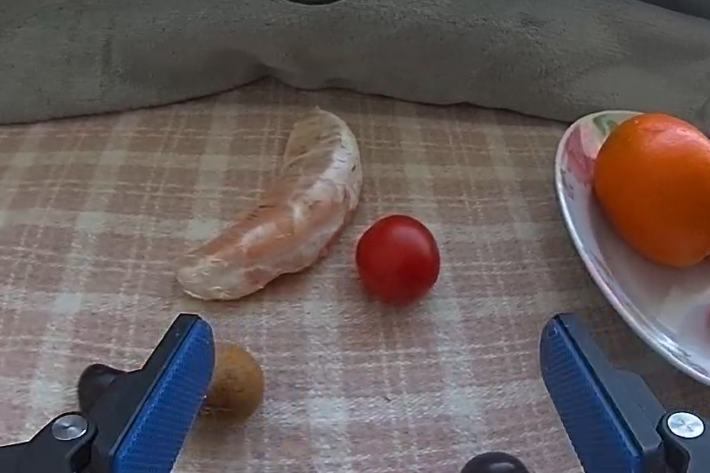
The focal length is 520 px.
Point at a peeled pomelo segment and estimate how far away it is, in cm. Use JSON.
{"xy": [287, 213], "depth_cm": 19.1}
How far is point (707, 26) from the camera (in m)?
0.321
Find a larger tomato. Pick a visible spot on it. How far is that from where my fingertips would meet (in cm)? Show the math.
Where the fingertips would meet: pixel (375, 317), depth ~ 13.1 cm
Larger tomato: pixel (397, 258), depth ~ 18.7 cm
Forward = object depth - fingertip depth = 18.7 - 13.1 = 5.6 cm
Right of the fingertips ~ 0.8 cm
Down from the fingertips ~ -0.7 cm
Straight-line distance = sqrt(forward**2 + right**2 + down**2) = sqrt(5.6**2 + 0.8**2 + (-0.7)**2) = 5.7 cm
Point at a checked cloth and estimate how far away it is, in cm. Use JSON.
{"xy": [8, 213], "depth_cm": 18.5}
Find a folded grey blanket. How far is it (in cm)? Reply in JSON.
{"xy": [219, 27], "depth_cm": 23.6}
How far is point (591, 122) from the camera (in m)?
0.261
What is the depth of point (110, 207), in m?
0.202
